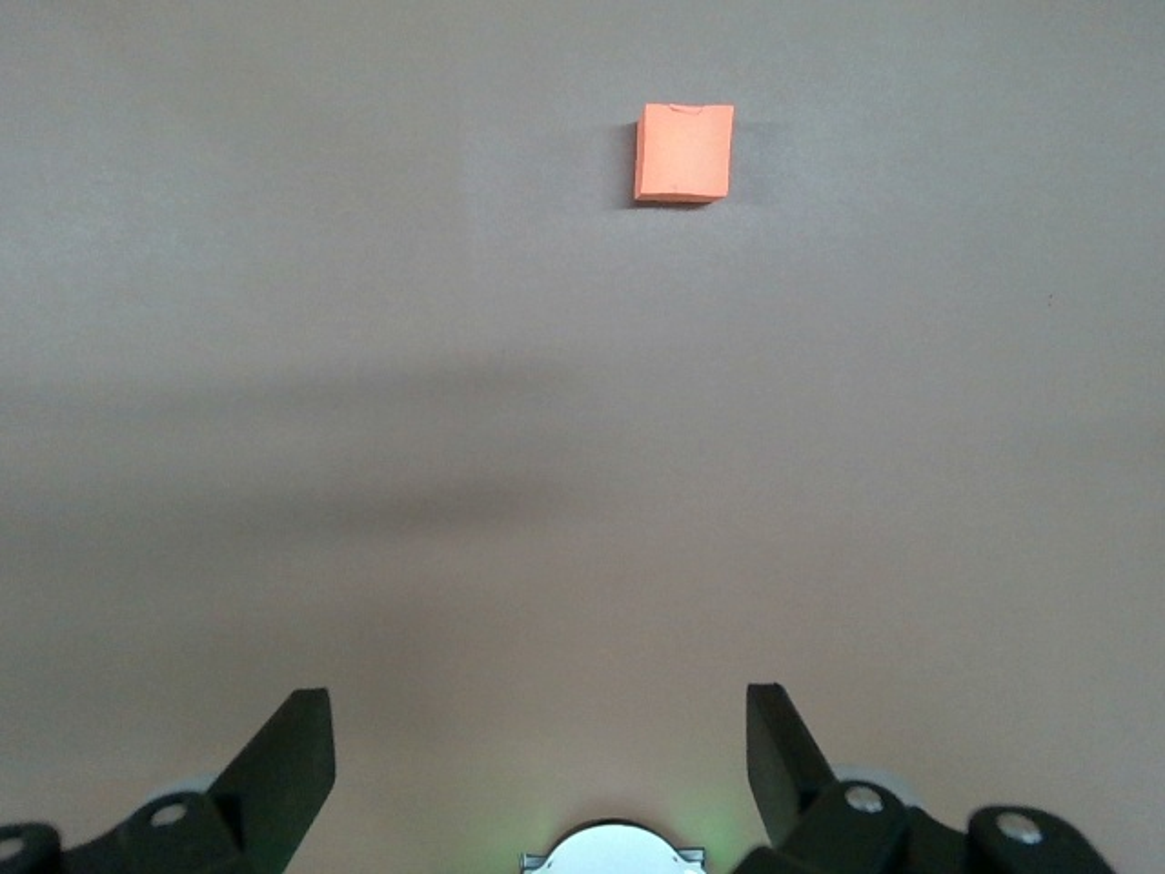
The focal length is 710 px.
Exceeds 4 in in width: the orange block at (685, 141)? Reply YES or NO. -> NO
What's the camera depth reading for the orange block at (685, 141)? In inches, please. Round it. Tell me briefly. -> Looks like 20 in.
